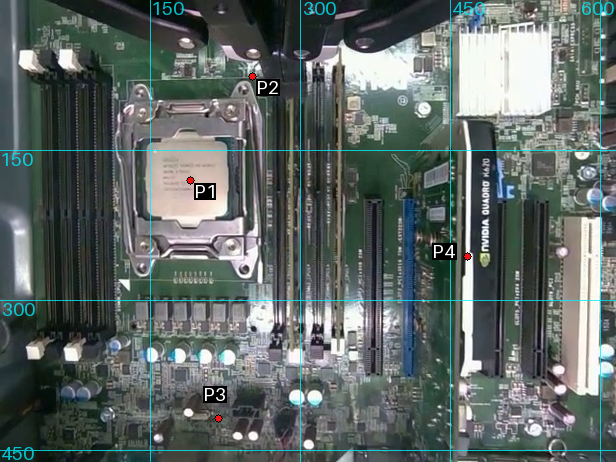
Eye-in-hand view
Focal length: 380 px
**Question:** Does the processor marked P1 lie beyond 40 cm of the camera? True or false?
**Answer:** false

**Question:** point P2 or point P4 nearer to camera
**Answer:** point P4

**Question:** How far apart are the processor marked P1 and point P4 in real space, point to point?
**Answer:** 13.7 cm

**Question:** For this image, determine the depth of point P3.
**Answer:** 20.7 cm

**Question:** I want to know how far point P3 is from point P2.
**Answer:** 18.5 cm

